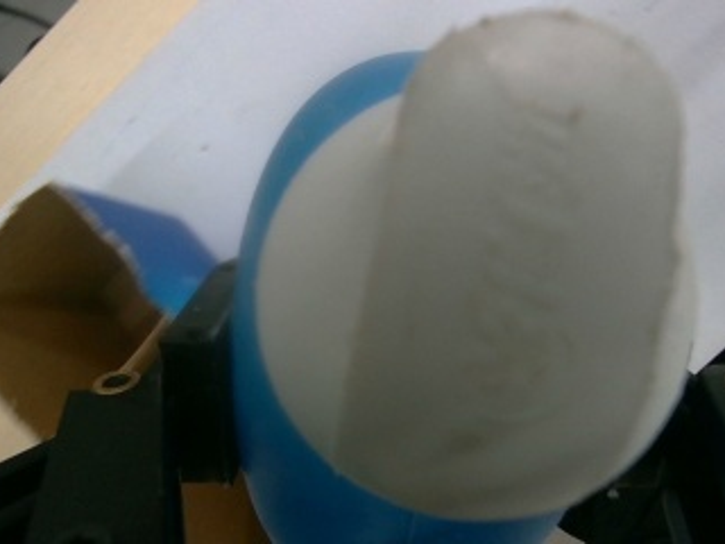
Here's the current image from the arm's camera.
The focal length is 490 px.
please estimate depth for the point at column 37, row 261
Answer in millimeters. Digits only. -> 303
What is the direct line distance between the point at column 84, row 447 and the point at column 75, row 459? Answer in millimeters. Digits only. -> 2
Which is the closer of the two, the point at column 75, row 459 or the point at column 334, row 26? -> point at column 75, row 459
